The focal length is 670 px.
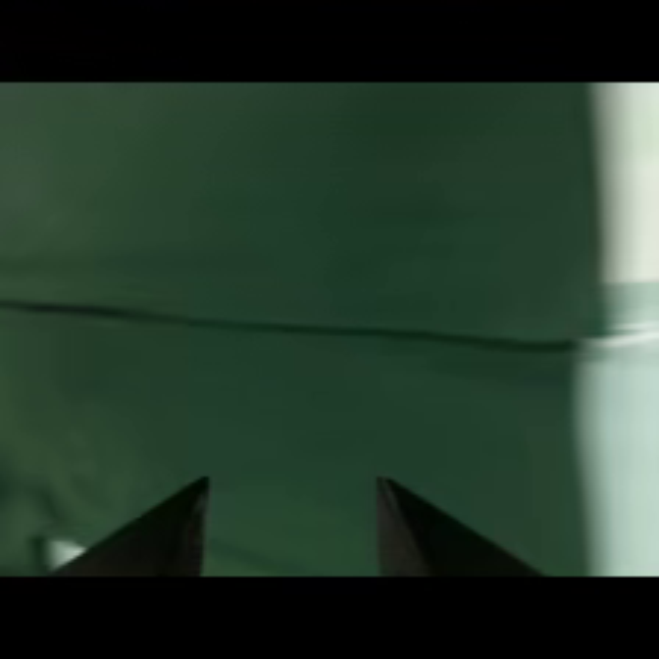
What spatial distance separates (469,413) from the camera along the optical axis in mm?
281

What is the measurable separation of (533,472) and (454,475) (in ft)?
0.11

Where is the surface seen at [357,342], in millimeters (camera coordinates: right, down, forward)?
(32, -10, 302)

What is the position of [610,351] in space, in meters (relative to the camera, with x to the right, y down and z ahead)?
(0.114, -0.005, 0.238)

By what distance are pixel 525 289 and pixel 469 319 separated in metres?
0.03

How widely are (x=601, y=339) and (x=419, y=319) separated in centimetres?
7.1

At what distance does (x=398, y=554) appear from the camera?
0.17m

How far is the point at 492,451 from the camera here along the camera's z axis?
27.9cm

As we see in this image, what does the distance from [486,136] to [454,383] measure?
0.10 metres

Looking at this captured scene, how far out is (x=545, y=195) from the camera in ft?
0.78

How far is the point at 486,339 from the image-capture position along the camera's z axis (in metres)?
0.27

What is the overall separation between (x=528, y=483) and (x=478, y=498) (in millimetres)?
24

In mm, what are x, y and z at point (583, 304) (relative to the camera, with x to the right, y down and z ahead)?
(105, -22, 239)

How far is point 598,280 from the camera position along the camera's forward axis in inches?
9.20

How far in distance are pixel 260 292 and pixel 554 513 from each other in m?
0.16

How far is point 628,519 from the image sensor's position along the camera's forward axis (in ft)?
0.83

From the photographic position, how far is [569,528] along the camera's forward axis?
0.27 metres

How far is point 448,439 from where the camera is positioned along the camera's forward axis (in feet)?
0.95
